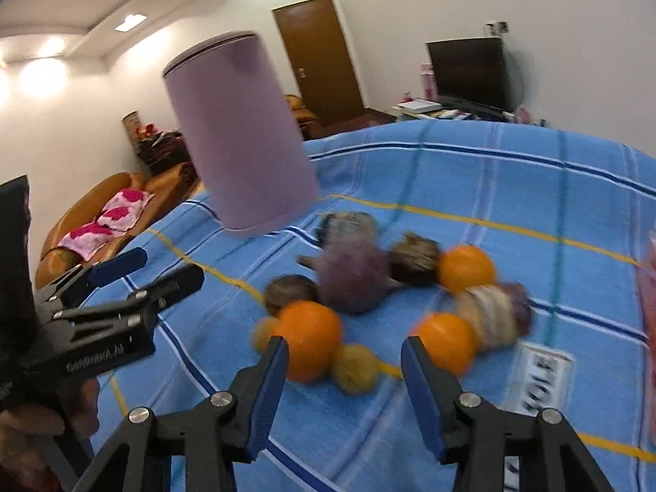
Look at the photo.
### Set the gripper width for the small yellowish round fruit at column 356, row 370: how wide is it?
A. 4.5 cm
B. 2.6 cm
B

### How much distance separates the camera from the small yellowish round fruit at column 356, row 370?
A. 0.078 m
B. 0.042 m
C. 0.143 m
C

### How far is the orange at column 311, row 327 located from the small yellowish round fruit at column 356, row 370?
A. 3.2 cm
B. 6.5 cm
A

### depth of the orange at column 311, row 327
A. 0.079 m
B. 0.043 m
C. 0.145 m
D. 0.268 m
C

